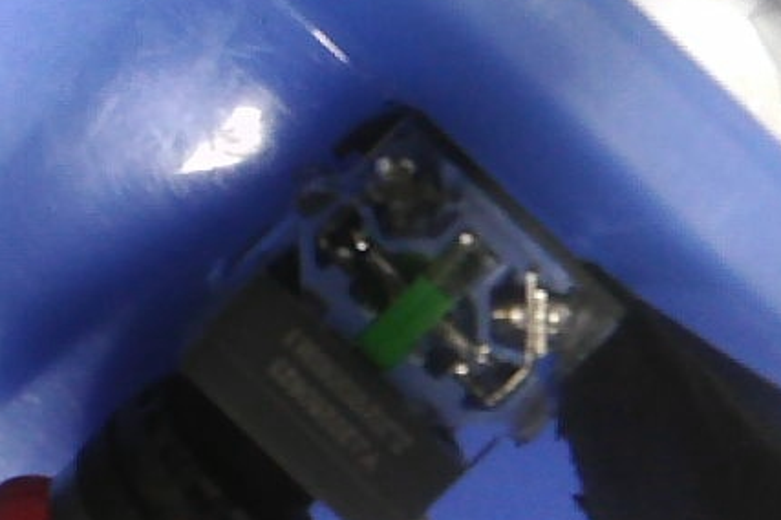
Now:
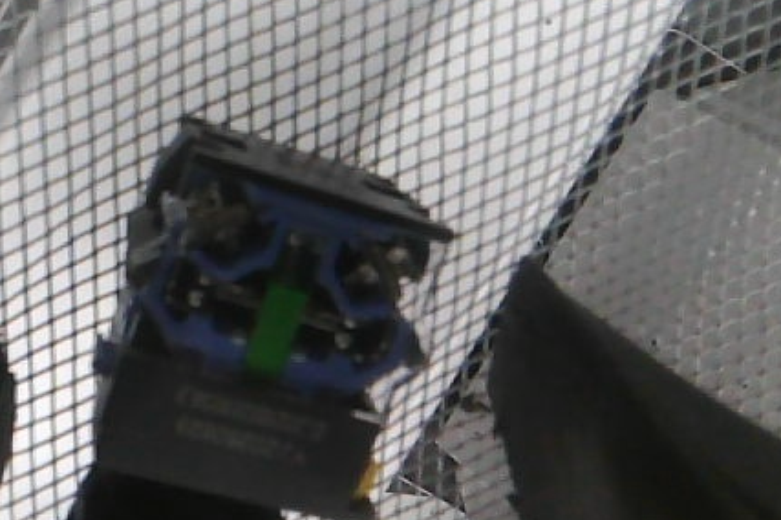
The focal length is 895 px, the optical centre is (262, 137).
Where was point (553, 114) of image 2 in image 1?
out of view
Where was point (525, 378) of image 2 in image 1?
on the gripper
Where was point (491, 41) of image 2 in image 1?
out of view
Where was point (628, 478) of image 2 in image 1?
on the gripper
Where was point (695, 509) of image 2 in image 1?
on the gripper
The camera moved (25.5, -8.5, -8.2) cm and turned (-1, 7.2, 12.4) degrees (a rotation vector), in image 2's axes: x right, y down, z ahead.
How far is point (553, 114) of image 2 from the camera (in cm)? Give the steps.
In image 1: out of view, so can't triangulate
Depth by eye ≈ 21.7 cm
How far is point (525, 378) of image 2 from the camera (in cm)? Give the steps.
In image 1: it moves with the camera, so can't triangulate
Depth by eye ≈ 10.4 cm
